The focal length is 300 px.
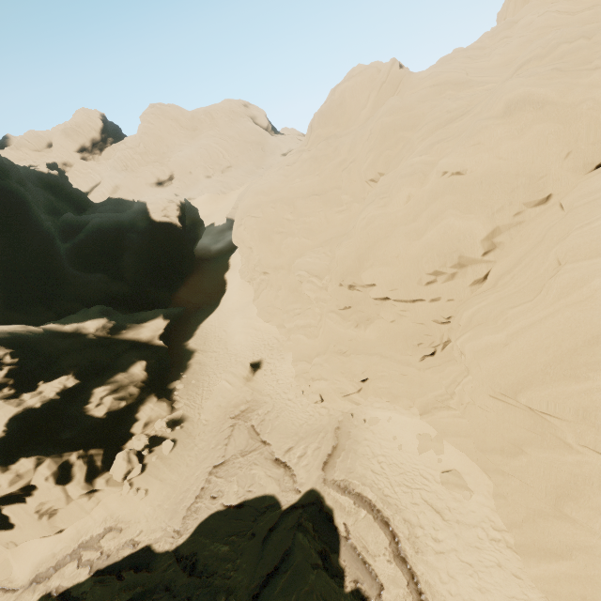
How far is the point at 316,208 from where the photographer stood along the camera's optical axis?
22594 mm

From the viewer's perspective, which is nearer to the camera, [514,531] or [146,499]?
[514,531]

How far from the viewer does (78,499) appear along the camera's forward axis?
16.7 meters

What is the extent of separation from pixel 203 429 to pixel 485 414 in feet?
55.8

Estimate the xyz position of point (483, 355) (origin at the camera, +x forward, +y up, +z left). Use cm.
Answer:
(920, -168, -559)

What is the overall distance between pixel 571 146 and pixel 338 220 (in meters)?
13.4

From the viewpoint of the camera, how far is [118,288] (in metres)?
37.0

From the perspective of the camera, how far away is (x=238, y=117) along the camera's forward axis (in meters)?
74.5

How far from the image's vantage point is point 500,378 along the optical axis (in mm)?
8289

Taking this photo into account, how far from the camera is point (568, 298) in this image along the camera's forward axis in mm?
7227

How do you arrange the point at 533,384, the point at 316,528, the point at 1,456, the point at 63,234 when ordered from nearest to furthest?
the point at 533,384 → the point at 316,528 → the point at 1,456 → the point at 63,234

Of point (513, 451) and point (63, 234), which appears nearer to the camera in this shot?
point (513, 451)

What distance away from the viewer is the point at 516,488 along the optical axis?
9680mm

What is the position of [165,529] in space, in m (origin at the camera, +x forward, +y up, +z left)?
(15.34, -11.68, 6.88)

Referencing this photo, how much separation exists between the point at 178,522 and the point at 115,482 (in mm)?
4908

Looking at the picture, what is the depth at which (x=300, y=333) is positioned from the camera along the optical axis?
21938 mm

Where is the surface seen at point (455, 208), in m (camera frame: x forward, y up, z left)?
(11.03, 3.40, -5.71)

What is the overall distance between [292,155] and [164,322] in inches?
820

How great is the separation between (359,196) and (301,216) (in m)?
5.10

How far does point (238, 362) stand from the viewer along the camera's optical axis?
23.4m

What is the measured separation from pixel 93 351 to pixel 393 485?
2369cm

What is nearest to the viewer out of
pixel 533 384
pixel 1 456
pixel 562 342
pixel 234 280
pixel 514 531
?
pixel 562 342

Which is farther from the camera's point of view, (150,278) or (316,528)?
(150,278)
